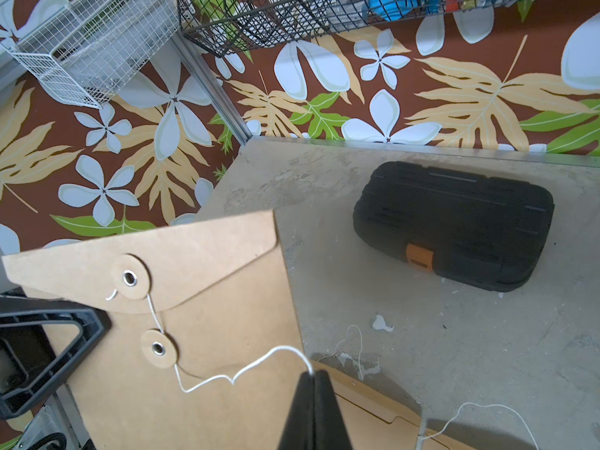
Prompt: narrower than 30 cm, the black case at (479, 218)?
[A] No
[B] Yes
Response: [B] Yes

